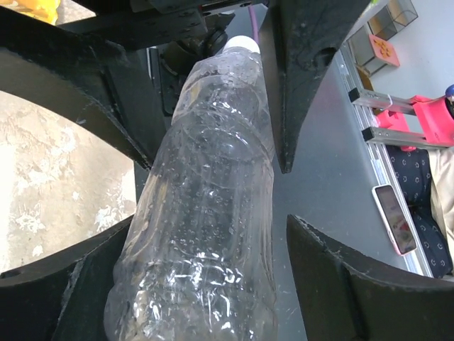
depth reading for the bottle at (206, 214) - 9.8 centimeters
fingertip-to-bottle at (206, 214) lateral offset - Left by 0.1 centimeters
